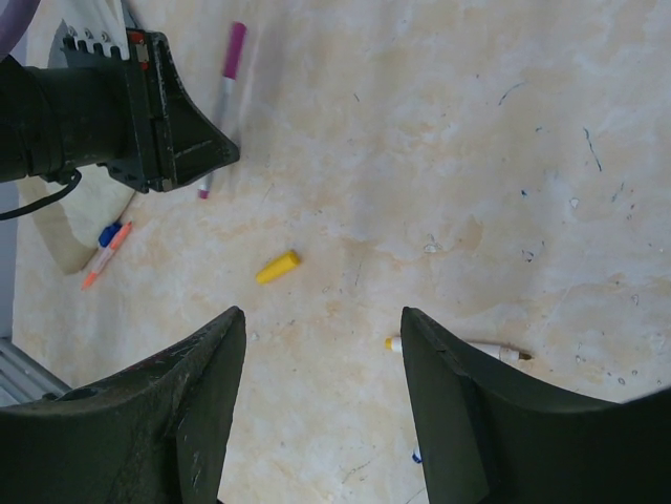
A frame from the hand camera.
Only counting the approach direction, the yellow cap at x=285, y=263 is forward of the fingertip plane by 11.7 cm.
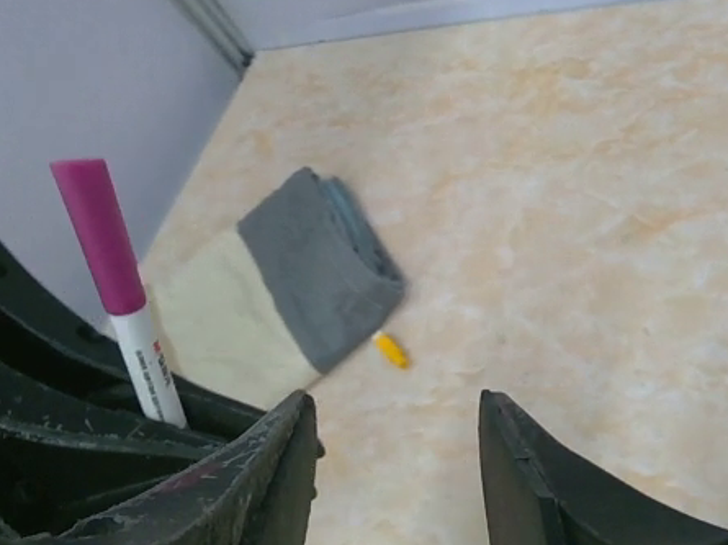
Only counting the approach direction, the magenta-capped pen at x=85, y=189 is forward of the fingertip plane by 3.8 cm.
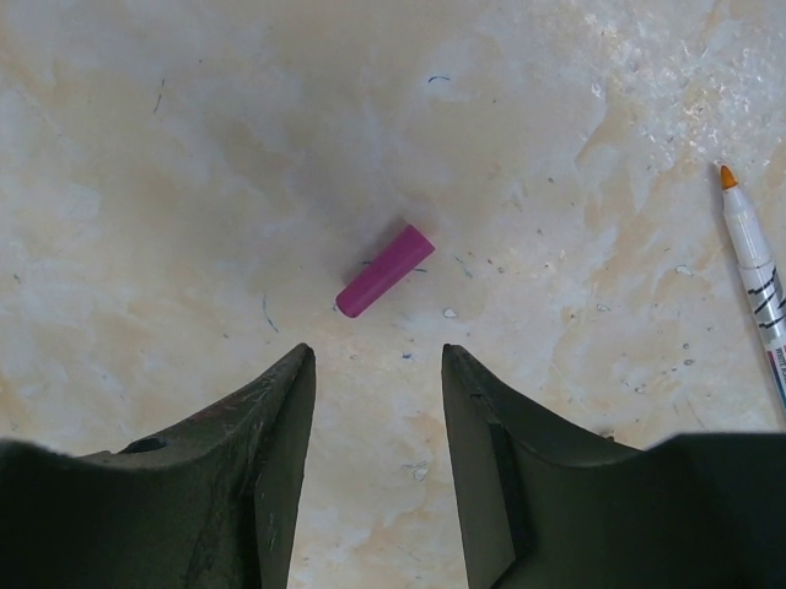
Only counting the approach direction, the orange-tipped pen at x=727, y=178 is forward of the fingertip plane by 4.6 cm.
